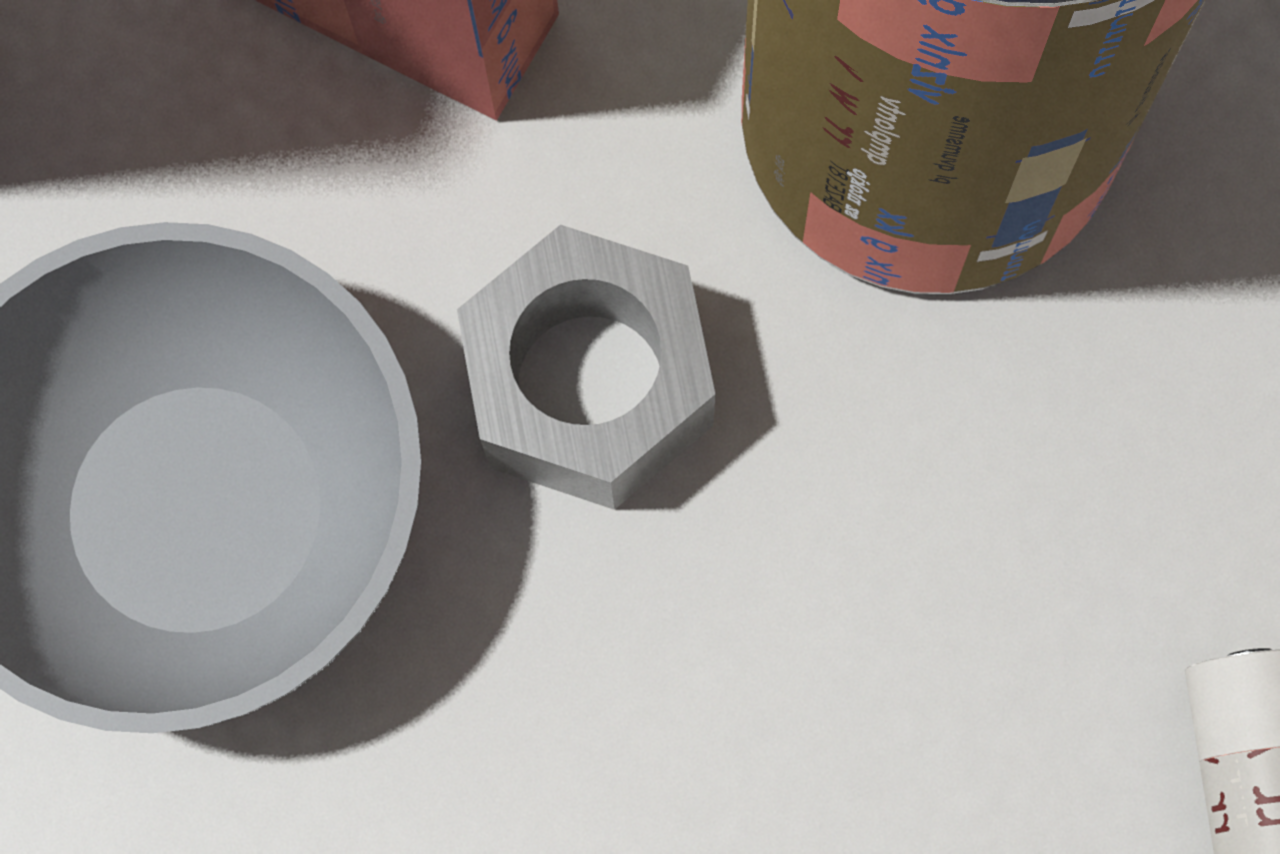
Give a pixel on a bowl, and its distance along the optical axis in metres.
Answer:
[191, 476], 0.379 metres

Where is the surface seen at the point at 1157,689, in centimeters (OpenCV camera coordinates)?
(8.5, 4.3, 37.1)

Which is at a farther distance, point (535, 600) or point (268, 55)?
point (268, 55)

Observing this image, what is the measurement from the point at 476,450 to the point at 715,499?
41 mm

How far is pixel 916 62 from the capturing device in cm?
29.8

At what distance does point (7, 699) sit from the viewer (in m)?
0.38

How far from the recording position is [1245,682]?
13.83 inches

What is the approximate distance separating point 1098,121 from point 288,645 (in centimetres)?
15.1

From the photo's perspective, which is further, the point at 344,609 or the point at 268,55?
the point at 268,55

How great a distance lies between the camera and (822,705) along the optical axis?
372mm

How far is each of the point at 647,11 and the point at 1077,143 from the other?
4.11 inches

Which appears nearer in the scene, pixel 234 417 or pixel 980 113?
pixel 980 113

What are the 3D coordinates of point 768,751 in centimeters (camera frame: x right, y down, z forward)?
(2.1, 5.3, 37.0)

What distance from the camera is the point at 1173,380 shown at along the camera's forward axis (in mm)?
385

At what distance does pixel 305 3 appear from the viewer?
392 millimetres

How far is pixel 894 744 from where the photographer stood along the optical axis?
14.56 inches

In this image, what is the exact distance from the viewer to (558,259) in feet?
1.22

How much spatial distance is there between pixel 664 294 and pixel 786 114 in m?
0.04
